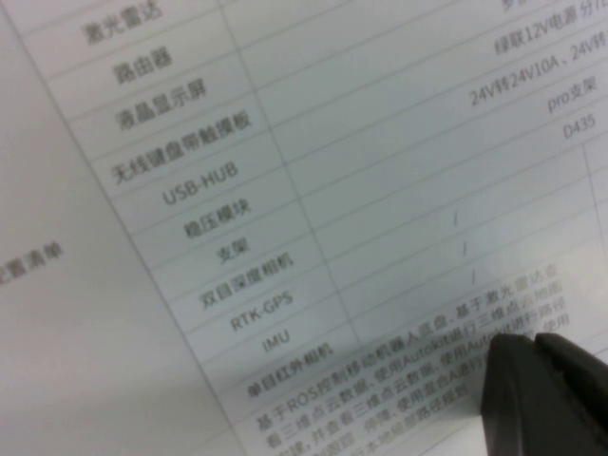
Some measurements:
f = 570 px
From the lens, the spot at pixel (194, 429) is about 10.6 cm away.
The distance between the lens and the spot at pixel (123, 387) is 10.2 cm.
The image puts the spot at pixel (184, 377) at a depth of 10.4 cm.
Measured in 3D, the distance from the spot at pixel (463, 21) to the spot at pixel (184, 377) is 8.3 cm.
The spot at pixel (489, 213) sits 11.5 cm from the camera.
By my estimate, the spot at pixel (168, 286) is 10.1 cm from the camera.
Between the spot at pixel (489, 213) and the spot at pixel (194, 429), the distance is 7.1 cm.
